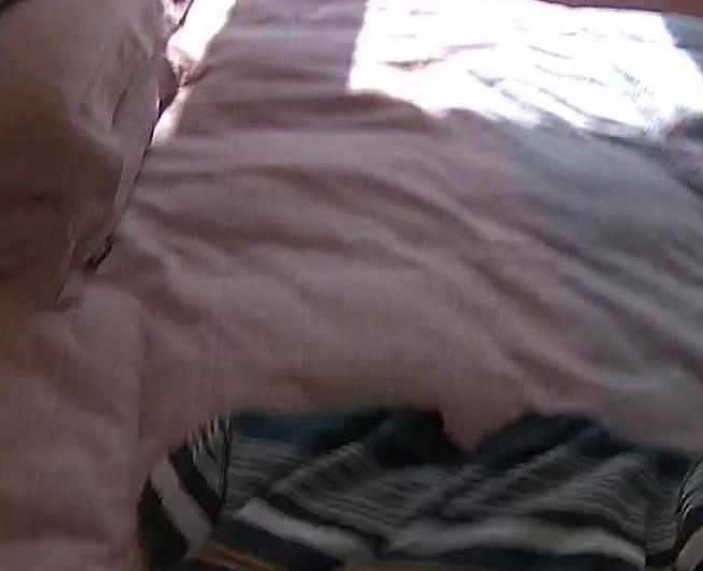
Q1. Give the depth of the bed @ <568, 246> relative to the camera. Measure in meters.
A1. 0.803

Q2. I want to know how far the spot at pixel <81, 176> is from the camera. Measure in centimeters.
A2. 70.5

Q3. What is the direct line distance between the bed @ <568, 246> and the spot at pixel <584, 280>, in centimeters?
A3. 5.3

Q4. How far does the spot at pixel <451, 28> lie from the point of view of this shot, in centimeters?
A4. 122.9

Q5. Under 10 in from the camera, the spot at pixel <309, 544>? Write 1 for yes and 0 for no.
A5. 0

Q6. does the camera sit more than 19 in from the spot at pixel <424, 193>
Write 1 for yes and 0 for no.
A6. 1

